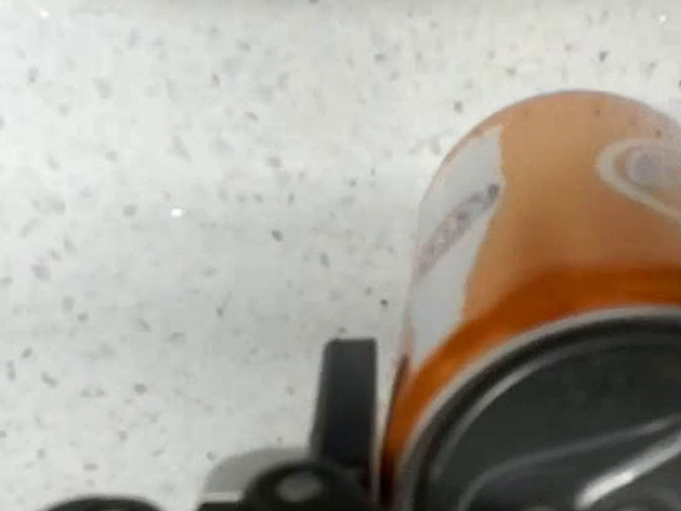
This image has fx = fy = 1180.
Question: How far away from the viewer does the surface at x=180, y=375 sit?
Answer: 24.1 cm

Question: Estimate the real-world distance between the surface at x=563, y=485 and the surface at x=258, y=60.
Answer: 11.1 cm

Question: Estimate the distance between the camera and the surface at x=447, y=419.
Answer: 13.3 cm

